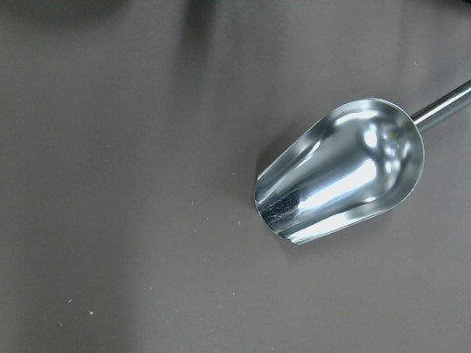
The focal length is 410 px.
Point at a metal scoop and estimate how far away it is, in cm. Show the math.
Position in the image: (355, 164)
Edge pixels: (353, 101), (415, 184)
Apparent span = √((415 − 353)² + (184 − 101)²) = 104 px
Real span ≈ 8.7 cm
Distance from the camera = focal length × real span ÷ apparent span = 410 × 8.7 ÷ 104 = 34.3 cm
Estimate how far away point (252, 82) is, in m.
0.37
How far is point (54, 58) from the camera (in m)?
0.34
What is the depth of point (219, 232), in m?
0.36
